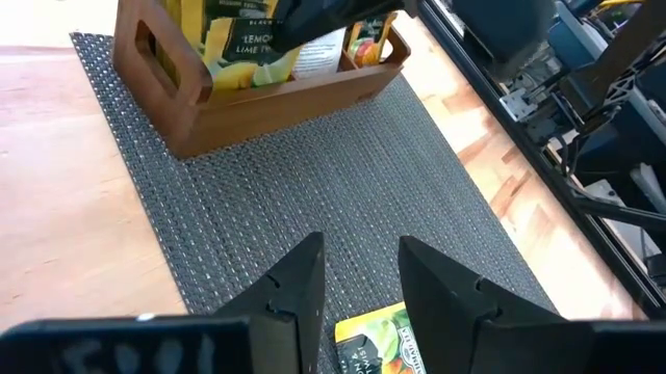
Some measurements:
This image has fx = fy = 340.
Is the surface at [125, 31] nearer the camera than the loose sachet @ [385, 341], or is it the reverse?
the surface at [125, 31]
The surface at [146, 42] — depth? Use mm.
188 mm
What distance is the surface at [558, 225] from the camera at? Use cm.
50.9 cm
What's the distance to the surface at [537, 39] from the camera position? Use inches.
4.9 in
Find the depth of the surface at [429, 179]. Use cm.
36.1 cm
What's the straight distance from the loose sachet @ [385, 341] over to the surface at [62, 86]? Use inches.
9.8 in
